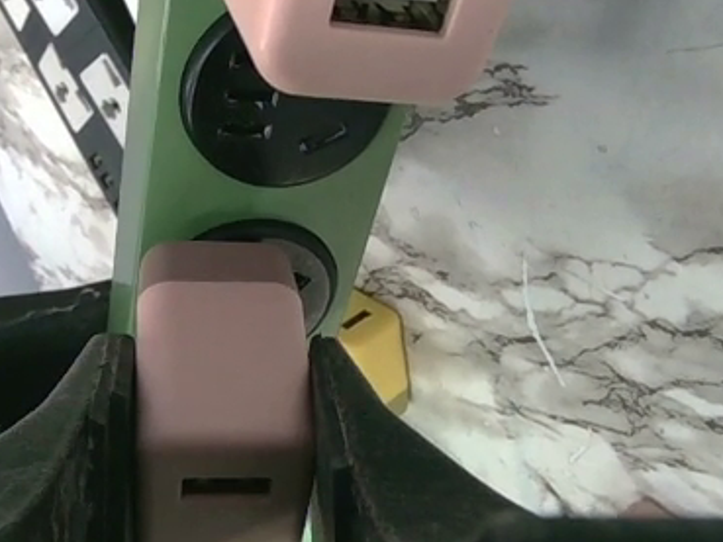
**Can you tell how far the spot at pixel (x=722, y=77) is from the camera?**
17 centimeters.

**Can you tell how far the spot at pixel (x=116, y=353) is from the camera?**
13 centimeters.

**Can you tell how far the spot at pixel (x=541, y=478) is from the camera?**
28 centimeters.

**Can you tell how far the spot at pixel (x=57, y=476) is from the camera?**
8 centimeters.

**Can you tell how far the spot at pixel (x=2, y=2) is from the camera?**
35 centimeters.

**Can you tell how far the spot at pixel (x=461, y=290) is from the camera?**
26 centimeters.

